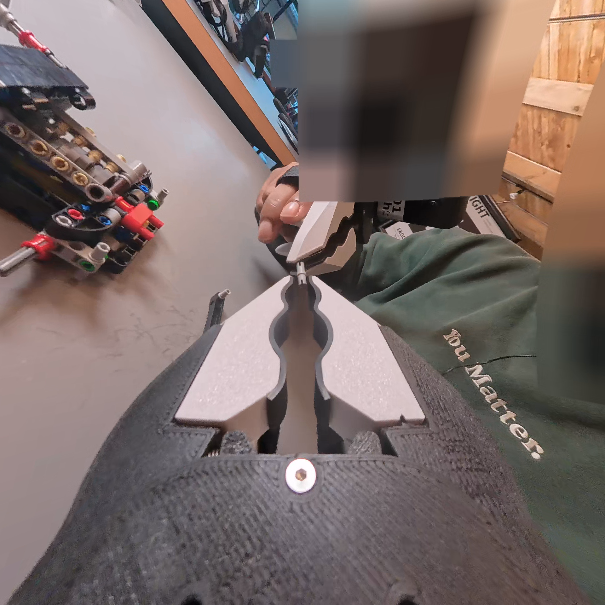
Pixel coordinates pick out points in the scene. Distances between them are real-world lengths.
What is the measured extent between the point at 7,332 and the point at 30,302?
15mm

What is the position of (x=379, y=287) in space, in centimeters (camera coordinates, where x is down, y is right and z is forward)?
(-2.7, 13.5, 44.4)

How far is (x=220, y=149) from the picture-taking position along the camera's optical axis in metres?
0.401

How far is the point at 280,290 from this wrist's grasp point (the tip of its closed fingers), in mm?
38

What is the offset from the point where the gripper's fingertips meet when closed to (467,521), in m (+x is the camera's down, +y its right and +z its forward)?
(0.053, 0.029, -0.108)

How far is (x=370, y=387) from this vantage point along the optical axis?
0.073 meters

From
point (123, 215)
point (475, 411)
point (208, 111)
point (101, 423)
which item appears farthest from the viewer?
point (208, 111)

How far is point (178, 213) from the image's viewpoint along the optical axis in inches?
8.83

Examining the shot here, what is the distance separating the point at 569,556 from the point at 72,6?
628mm

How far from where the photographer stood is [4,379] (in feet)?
0.290

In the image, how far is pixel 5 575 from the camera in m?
0.070

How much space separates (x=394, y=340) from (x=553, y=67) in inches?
193.65

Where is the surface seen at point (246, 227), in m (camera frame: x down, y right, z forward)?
(-0.098, -0.073, 0.332)

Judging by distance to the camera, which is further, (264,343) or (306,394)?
(306,394)

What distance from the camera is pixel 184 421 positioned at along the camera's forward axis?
64 mm

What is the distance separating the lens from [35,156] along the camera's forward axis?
10.7cm

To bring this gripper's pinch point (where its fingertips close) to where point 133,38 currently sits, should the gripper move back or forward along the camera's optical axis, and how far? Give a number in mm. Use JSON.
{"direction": "forward", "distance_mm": 183}

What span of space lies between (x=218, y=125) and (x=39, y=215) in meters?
0.447

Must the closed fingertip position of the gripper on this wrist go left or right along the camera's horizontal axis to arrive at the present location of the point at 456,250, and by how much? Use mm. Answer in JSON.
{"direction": "right", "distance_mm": 223}

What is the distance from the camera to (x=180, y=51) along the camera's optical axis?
47.8 centimetres

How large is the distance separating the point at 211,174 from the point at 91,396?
300 mm

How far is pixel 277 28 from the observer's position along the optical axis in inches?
94.76

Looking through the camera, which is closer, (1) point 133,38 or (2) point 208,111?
(1) point 133,38

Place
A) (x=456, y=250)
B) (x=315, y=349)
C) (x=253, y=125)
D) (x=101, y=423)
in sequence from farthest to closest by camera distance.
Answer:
(x=253, y=125) → (x=456, y=250) → (x=315, y=349) → (x=101, y=423)

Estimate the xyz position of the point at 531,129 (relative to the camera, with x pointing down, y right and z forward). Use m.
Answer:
(-2.411, 3.204, 3.547)

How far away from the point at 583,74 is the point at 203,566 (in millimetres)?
4754

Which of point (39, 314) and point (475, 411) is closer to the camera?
point (39, 314)
